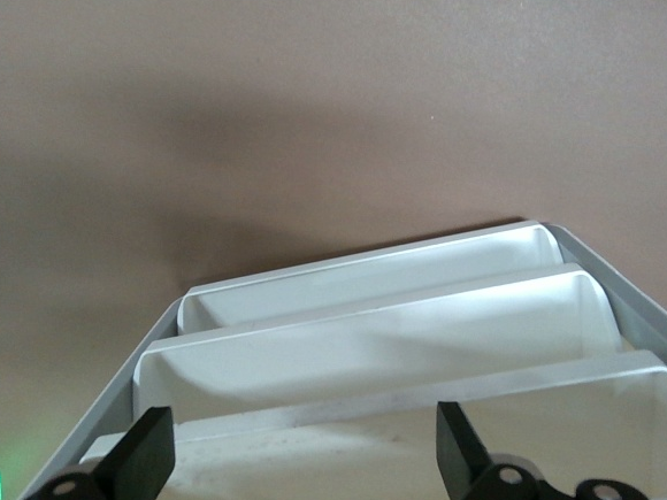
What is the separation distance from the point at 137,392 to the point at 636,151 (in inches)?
13.39

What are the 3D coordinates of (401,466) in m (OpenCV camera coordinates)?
(0.029, 0.092, 0.189)

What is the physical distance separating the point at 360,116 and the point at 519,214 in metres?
0.128

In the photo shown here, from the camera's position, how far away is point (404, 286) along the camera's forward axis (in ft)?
0.997

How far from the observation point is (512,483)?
101 mm

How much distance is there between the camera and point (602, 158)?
28.5 centimetres

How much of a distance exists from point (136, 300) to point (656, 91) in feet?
1.263

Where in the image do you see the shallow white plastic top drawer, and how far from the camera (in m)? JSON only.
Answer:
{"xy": [424, 418], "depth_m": 0.177}

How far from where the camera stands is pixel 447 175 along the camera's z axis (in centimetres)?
29.5

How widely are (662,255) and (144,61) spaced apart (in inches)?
14.70

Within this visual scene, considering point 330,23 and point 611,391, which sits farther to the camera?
point 330,23

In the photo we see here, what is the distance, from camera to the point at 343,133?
0.287m

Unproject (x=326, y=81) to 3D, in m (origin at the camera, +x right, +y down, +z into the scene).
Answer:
(-0.005, -0.105, 0.274)

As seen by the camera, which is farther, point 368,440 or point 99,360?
point 99,360

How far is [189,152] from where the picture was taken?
297 mm

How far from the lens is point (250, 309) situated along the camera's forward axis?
32.4cm

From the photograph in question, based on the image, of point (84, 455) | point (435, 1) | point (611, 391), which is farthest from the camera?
point (435, 1)

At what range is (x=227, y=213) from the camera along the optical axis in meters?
0.314
